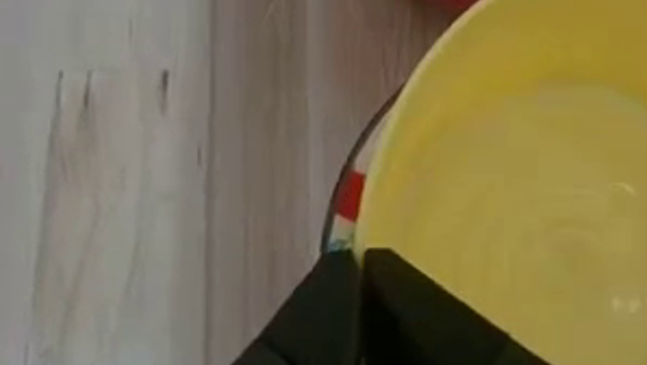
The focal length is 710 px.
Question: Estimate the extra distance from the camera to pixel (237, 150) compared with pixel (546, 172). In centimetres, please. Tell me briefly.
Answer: Close to 8.9 centimetres.

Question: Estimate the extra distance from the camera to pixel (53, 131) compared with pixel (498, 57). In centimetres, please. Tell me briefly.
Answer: Close to 10.2 centimetres.

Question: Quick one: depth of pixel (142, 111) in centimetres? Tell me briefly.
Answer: 24.5 centimetres or so.

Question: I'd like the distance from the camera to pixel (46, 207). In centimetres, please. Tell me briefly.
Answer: About 23.2 centimetres from the camera.

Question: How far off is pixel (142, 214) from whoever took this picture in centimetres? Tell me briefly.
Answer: That's 23.3 centimetres.

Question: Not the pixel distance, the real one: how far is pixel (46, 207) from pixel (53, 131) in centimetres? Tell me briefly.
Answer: Around 2.7 centimetres.

